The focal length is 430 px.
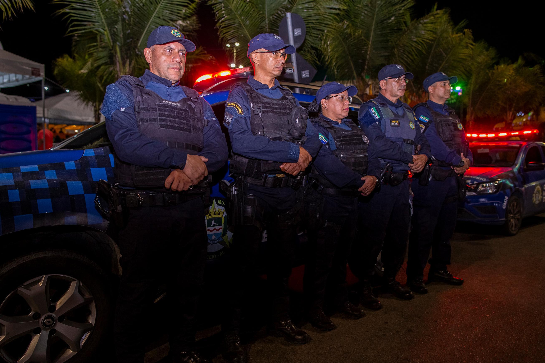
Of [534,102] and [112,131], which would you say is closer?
[112,131]

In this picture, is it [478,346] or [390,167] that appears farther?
[390,167]

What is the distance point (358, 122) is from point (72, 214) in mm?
2660

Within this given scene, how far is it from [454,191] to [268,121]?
2.54 metres

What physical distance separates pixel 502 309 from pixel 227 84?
10.9ft

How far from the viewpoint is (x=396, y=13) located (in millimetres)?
10613

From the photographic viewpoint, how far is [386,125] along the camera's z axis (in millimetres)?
3966

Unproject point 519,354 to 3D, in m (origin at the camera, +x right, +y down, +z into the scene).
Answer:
(1.74, 1.22, 3.03)

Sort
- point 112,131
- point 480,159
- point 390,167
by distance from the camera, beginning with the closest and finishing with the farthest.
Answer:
point 112,131 < point 390,167 < point 480,159

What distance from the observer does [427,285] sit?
4612 mm

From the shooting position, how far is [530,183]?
25.0ft

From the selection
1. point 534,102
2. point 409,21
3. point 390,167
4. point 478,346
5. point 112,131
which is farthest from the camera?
point 534,102

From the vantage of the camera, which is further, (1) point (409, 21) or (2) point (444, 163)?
(1) point (409, 21)

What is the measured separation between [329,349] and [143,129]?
2.00 m

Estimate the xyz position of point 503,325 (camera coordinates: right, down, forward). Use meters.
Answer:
(1.88, 1.18, 3.52)

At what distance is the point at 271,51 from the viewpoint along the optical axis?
318 centimetres

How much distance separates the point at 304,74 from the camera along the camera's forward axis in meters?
5.67

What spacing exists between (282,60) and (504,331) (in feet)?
8.95

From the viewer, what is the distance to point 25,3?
22.5 feet

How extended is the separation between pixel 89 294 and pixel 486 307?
3358 mm

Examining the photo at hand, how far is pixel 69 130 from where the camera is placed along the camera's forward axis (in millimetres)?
28135

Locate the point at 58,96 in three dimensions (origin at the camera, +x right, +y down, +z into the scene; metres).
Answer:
(-10.02, -4.00, 20.21)

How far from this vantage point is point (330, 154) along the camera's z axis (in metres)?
3.48
